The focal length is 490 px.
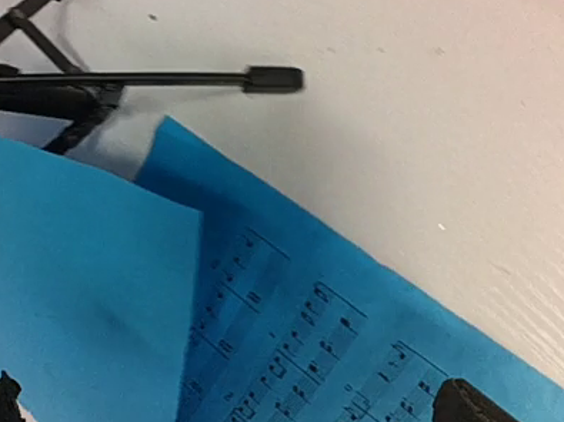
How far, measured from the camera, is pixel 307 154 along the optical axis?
0.177 m

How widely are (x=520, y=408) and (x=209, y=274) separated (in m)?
0.131

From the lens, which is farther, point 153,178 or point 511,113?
point 153,178

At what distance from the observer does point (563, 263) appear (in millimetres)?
137

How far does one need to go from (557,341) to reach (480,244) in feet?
0.139

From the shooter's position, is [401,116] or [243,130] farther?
[243,130]

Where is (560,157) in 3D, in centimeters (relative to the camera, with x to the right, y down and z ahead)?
(8.8, -1.5, 13.6)

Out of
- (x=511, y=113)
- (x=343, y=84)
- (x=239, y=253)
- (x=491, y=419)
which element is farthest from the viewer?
(x=239, y=253)

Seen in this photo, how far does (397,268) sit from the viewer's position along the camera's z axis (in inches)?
6.42

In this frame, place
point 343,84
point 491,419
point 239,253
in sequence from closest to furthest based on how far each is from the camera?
point 491,419, point 343,84, point 239,253

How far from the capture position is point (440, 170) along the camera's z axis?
0.155 metres

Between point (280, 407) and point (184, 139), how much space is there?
0.389 ft

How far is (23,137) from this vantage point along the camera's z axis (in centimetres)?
25.9

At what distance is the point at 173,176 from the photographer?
0.676 feet

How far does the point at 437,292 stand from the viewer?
6.17 inches

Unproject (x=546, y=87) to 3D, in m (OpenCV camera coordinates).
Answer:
(0.085, -0.037, 0.137)

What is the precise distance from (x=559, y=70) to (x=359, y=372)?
124 mm

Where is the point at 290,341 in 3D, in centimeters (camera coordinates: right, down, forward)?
(0.4, 5.0, 18.3)

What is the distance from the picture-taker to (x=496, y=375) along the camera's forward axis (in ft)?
0.484

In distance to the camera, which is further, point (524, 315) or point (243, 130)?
point (243, 130)

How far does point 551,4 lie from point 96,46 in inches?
8.25

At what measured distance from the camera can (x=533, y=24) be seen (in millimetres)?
136

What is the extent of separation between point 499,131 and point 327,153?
0.200 ft
